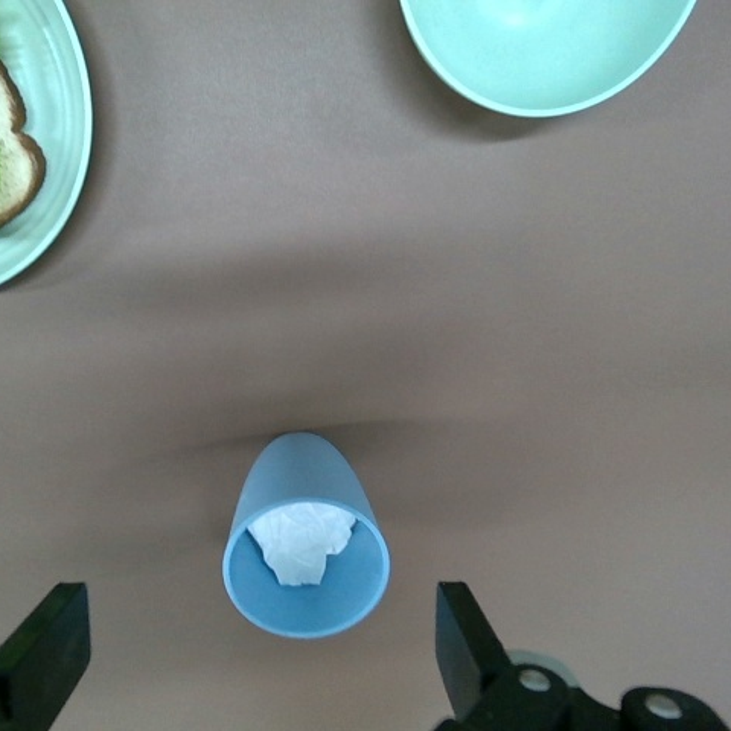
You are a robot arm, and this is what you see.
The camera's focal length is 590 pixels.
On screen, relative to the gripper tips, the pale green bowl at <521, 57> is higher.
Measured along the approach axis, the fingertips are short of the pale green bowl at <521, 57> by 14.8 cm.
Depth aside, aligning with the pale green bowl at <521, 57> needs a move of 12.0 cm right and 20.8 cm up.
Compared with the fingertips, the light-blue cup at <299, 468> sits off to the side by 0.9 cm right.
